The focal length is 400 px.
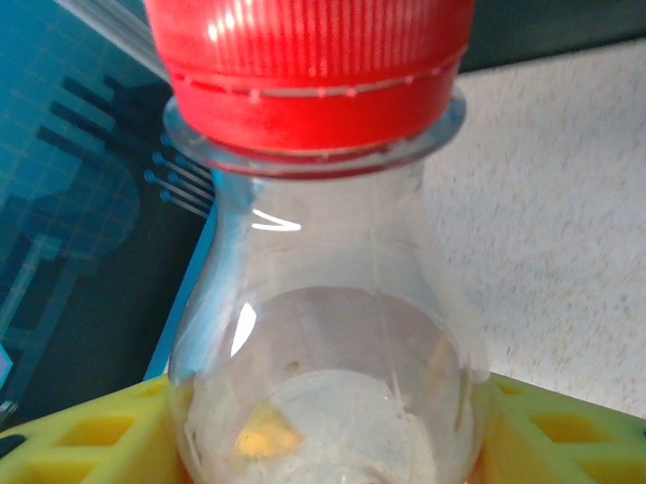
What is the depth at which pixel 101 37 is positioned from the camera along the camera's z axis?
2.040 ft

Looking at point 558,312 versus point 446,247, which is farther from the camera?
point 446,247

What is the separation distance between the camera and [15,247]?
57.1cm

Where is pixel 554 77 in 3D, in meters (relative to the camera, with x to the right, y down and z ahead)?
(0.246, -0.181, 0.418)

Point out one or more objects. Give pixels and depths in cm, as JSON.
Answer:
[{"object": "bottle", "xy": [323, 344], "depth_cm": 6.9}]

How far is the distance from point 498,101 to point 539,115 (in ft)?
0.18

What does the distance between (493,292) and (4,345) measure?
669mm

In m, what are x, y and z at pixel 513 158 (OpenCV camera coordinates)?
(0.199, -0.092, 0.414)

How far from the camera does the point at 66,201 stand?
610mm

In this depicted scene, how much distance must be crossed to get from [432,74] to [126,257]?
0.72 metres

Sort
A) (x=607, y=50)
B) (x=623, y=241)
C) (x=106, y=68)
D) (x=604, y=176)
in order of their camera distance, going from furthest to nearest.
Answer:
(x=106, y=68) → (x=607, y=50) → (x=604, y=176) → (x=623, y=241)

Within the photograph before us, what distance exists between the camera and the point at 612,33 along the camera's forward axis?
1.254ft

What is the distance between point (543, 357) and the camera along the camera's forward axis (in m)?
0.33

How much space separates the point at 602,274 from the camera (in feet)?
1.07

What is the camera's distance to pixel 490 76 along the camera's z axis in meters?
0.47

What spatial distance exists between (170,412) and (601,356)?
0.34 metres

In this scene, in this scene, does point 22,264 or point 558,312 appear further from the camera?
point 22,264

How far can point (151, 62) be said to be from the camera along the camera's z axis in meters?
0.67
